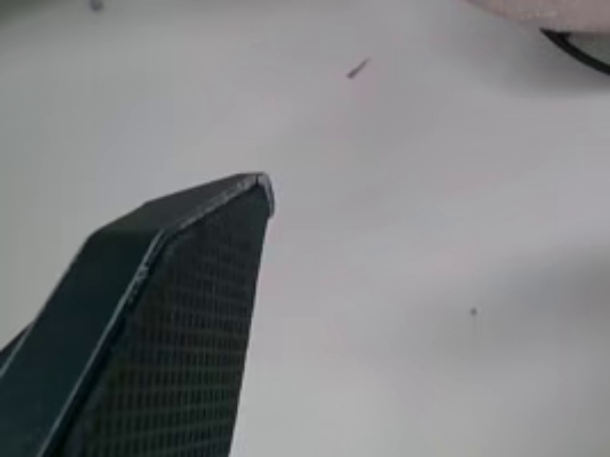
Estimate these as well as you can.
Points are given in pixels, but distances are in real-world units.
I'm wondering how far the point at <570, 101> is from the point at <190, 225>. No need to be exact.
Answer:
About 27 cm, straight-line.
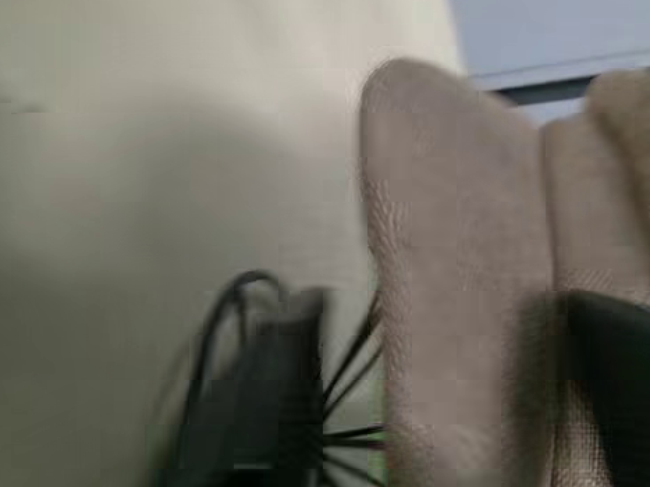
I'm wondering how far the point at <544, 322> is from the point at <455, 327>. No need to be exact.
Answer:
About 2 cm, straight-line.
